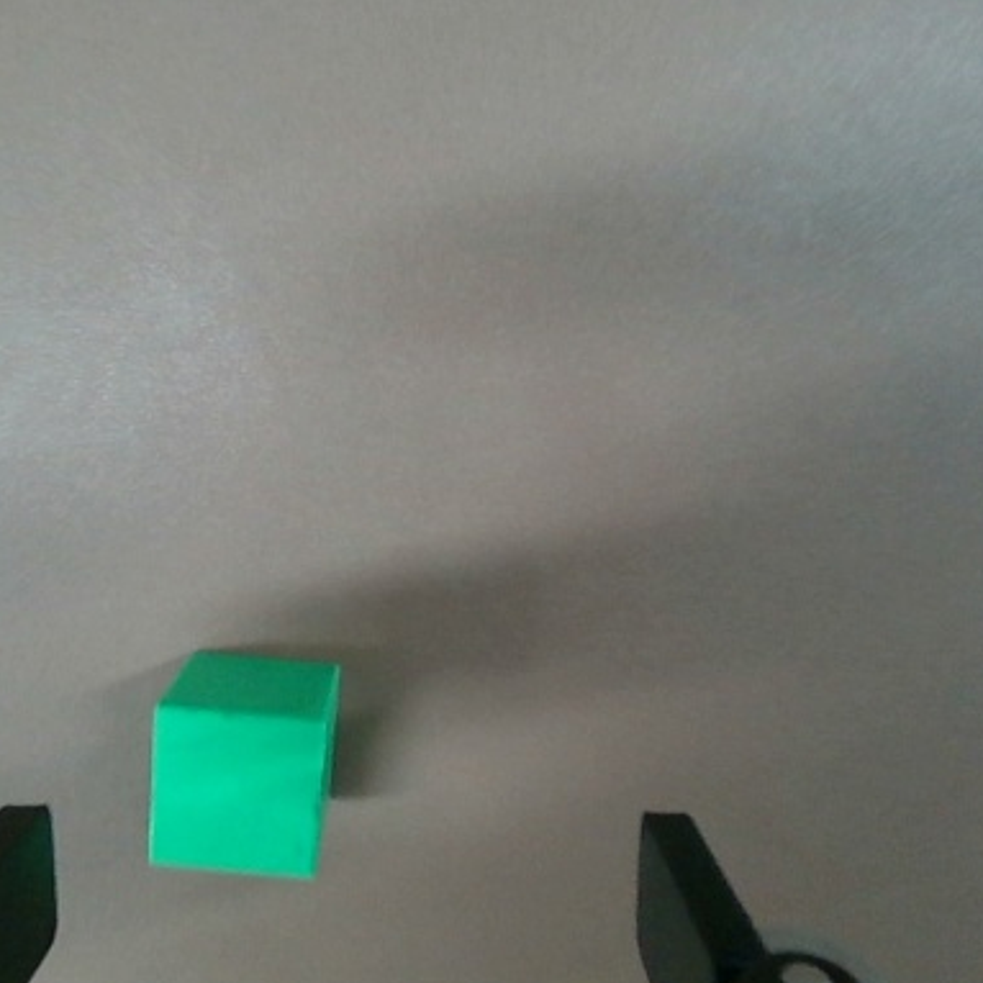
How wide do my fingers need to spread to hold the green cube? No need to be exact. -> 4 cm
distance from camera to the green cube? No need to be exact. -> 20 cm
